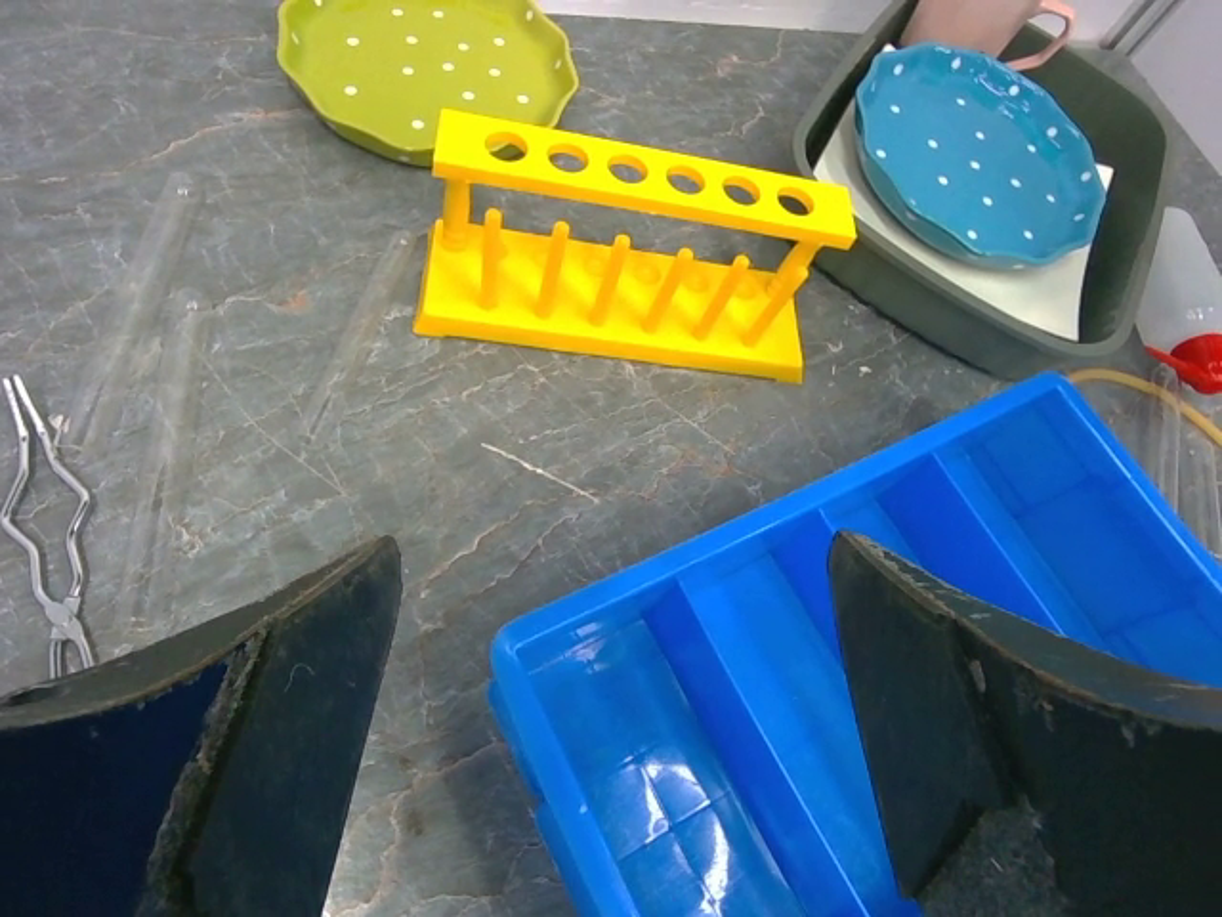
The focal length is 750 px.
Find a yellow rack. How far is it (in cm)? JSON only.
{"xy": [554, 291], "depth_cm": 41.6}
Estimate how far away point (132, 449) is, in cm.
35.6
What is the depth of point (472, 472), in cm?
39.3
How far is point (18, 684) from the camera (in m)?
0.303
